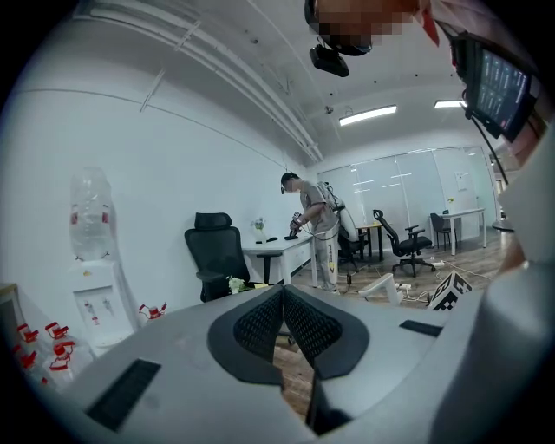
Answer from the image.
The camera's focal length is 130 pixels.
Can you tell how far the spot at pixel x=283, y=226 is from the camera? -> 221 centimetres.
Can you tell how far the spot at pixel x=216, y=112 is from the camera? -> 127 centimetres.
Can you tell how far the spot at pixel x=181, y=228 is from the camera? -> 92 centimetres.
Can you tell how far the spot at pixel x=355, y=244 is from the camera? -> 210 centimetres.
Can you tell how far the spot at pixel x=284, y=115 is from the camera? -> 184 centimetres.
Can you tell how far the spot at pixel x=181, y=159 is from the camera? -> 94 centimetres.
